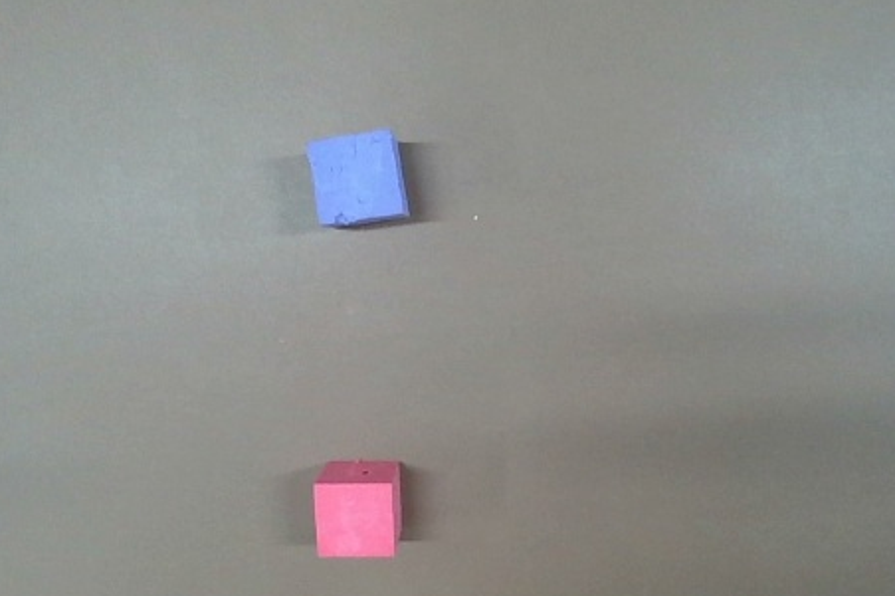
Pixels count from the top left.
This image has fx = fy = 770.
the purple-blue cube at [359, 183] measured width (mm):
61
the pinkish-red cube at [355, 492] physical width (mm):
65
